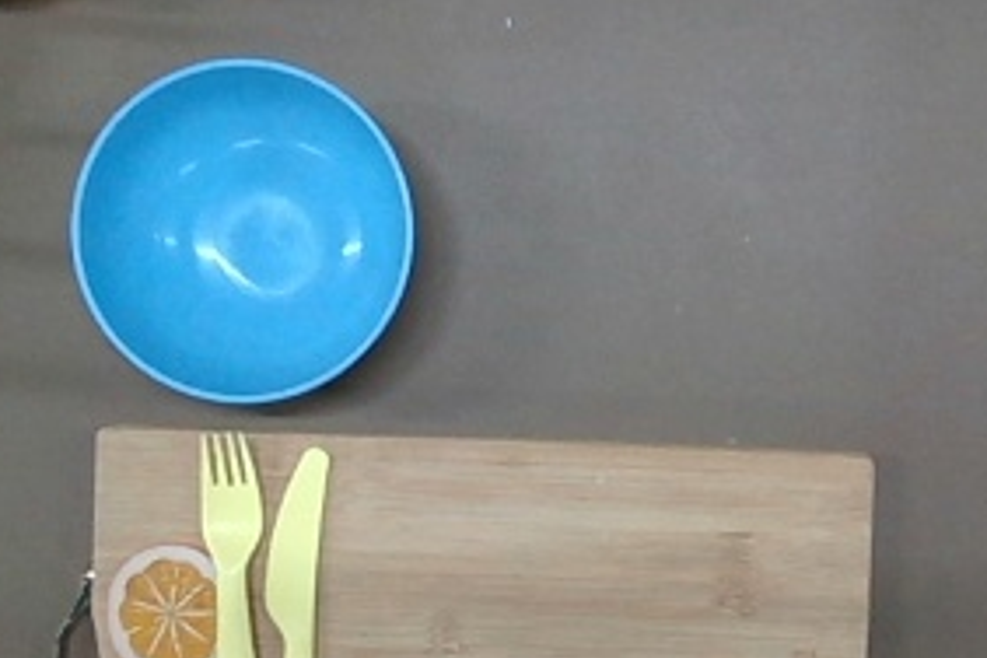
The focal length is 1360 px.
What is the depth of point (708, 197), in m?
0.587
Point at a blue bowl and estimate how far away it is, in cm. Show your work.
Position in the image: (243, 194)
Endpoints: (243, 61), (243, 400)
Size in pixels = 400 - 61 = 339 px
Actual size ≈ 13.5 cm
Distance = focal length · actual size / size in pixels = 1360 · 13.5 / 339 = 54.2 cm
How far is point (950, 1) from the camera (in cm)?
58.5
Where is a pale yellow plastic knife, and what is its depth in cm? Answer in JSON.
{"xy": [295, 544], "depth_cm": 57.4}
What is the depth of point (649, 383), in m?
0.588
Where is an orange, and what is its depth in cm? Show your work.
Position in the image: (166, 589)
Endpoints: (110, 614), (215, 614)
Size in pixels = 215 - 110 = 105 px
Actual size ≈ 4.6 cm
Distance = focal length · actual size / size in pixels = 1360 · 4.6 / 105 = 59.6 cm
